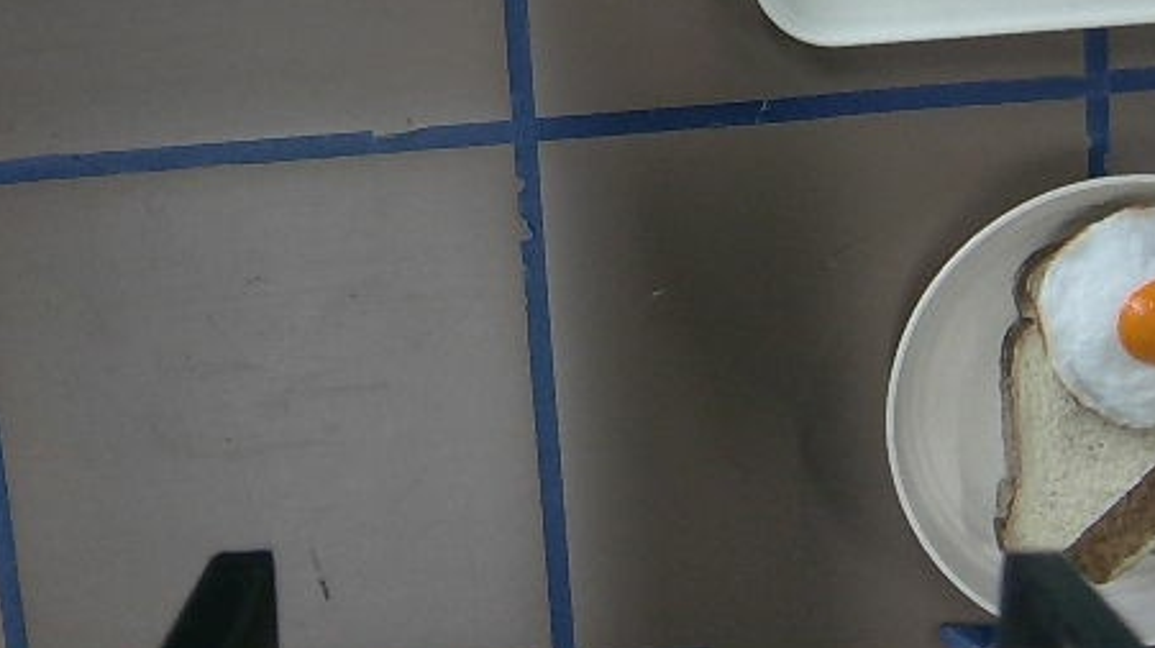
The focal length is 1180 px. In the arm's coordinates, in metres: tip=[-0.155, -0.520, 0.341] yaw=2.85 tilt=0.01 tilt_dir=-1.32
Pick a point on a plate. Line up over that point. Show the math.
Plate: at (943, 426)
Spot straight below the gripper: (572, 212)
Gap right in the image ≈ 0.159 m
Gap up in the image ≈ -0.093 m
Image right, in the arm's axes = (cos(yaw), sin(yaw)) = (cos(2.85), sin(2.85)) = (-0.958, 0.287)
Image up, in the arm's axes = (-sin(yaw), cos(yaw)) = (-0.287, -0.958)
Move = gap right × image right + gap up × image up = 0.159 × (-0.958, 0.287) + (-0.093) × (-0.287, -0.958) = (-0.126, 0.135) m
New position = tip + move = (-0.155, -0.520) + (-0.126, 0.135) = (-0.281, -0.385) m
Length of the move = √((-0.126)² + 0.135²) = 0.185 m
Lined up before the move (within 0.02 m)? 0.185 ≥ 0.02, so no
